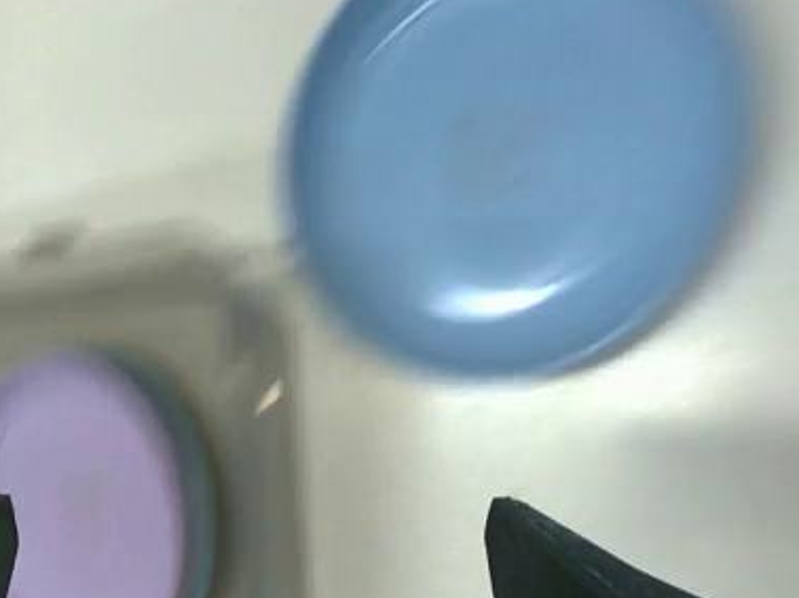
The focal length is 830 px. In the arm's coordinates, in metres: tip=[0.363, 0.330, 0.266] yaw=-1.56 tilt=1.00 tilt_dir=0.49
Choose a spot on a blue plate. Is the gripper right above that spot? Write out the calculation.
Blue plate: at (521, 142)
Spot straight below the gripper: (616, 444)
Gap right in the image ≈ -0.040 m
Gap up in the image ≈ 0.132 m
Image right, in the arm's axes = (cos(yaw), sin(yaw)) = (cos(-1.56), sin(-1.56)) = (0.011, -1.000)
Image up, in the arm's axes = (-sin(yaw), cos(yaw)) = (1.000, 0.011)
Move = gap right × image right + gap up × image up = -0.040 × (0.011, -1.000) + 0.132 × (1.000, 0.011) = (0.132, 0.041) m
Target = tip + move = (0.363, 0.330) + (0.132, 0.041) = (0.495, 0.371) m
Distance to move = √(0.132² + 0.041²) = 0.138 m
Lined up (within 0.02 m)? 0.138 ≥ 0.02, so no
